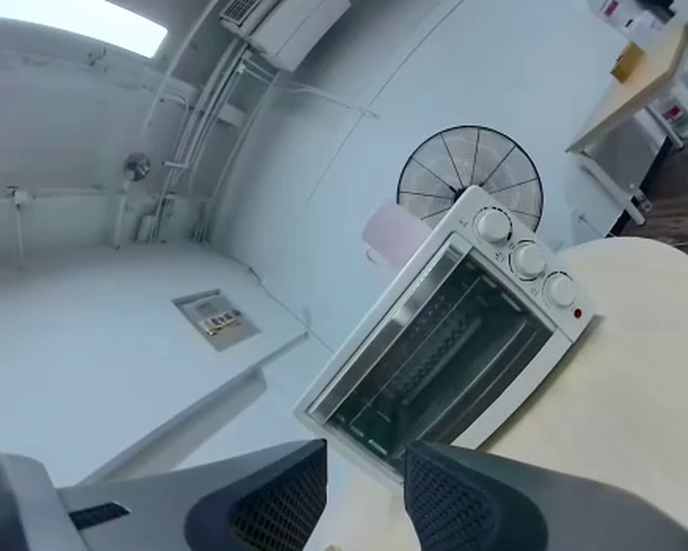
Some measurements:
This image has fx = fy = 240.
proximity winner the surface at (545, 385) vs the surface at (479, 338) ... the surface at (545, 385)
real distance the surface at (255, 310) to the surface at (274, 217) ... 0.86m
the surface at (330, 231) distance from lens ... 1.97m
